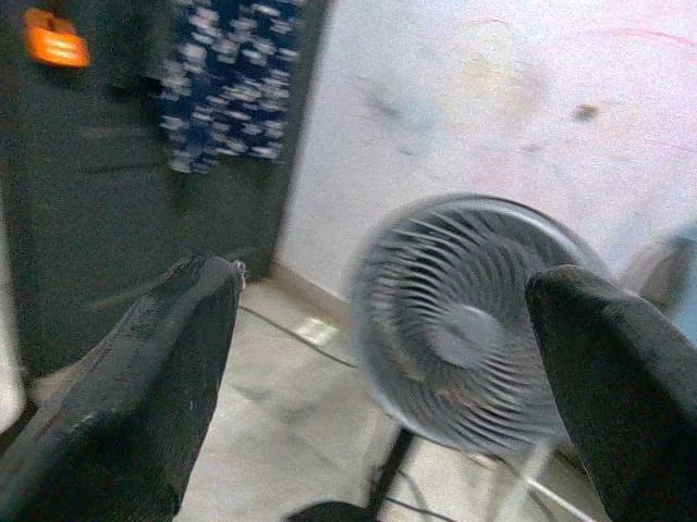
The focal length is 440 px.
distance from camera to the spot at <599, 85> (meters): 0.97
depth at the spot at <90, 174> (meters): 0.90
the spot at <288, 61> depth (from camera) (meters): 1.08
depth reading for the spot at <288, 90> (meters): 1.11
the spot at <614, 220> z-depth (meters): 1.02
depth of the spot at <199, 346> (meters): 0.07
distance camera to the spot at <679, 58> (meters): 0.89
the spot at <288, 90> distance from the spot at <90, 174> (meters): 0.50
